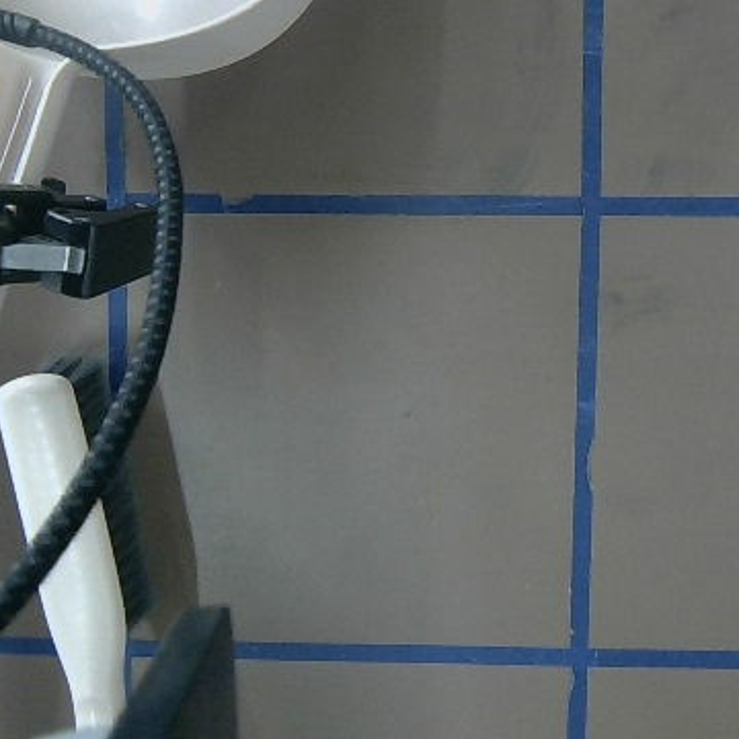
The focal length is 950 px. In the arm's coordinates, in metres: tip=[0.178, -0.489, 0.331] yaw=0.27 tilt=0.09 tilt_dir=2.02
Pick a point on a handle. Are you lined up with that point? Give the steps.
Handle: at (40, 421)
Spot straight below the gripper: (488, 383)
Offset right in the picture: about -0.209 m
Offset up in the picture: about -0.006 m
Picture right, in the arm's axes = (cos(yaw), sin(yaw)) = (cos(0.27), sin(0.27)) = (0.964, 0.267)
Picture up, in the arm's axes = (-sin(yaw), cos(yaw)) = (-0.267, 0.964)
Move = offset right * picture right + offset up * picture up = -0.209 * (0.964, 0.267) + (-0.006) * (-0.267, 0.964) = (-0.200, -0.062) m
New position = tip + move = (0.178, -0.489) + (-0.200, -0.062) = (-0.022, -0.551) m
Length of the move = sqrt((-0.200)^2 + (-0.062)^2) = 0.209 m
Lined up (within 0.02 m)? 0.209 >= 0.02, so no
